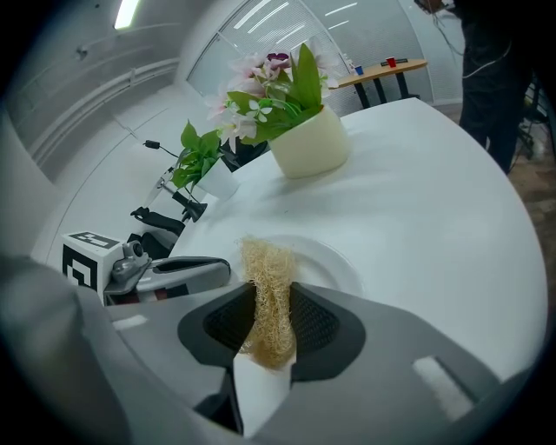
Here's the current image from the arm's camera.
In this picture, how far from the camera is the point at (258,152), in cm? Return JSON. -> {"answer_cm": 224.2}
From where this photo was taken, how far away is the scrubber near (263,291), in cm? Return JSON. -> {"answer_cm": 9.6}
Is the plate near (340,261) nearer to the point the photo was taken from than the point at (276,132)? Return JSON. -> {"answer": true}
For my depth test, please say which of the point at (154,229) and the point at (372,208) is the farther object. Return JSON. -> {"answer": "point at (154,229)"}
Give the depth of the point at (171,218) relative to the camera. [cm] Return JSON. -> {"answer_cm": 136.1}
